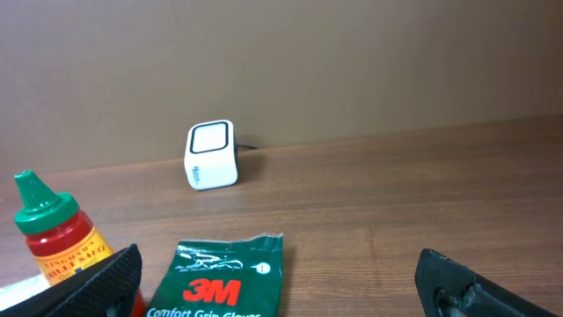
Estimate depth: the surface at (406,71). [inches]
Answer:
21.8
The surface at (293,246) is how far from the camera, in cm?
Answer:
35.7
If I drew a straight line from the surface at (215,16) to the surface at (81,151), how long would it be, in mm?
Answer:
462
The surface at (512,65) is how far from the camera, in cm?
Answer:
53.6
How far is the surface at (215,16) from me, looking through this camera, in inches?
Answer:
20.8
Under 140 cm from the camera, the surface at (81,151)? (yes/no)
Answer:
yes
